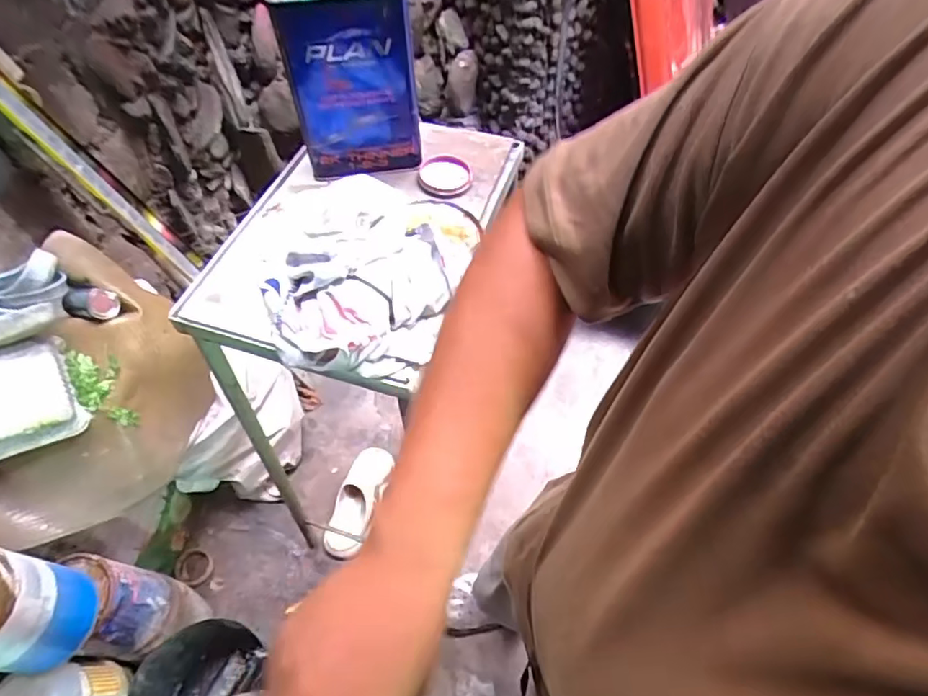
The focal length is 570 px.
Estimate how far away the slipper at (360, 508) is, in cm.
147.4
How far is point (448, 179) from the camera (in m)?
0.837
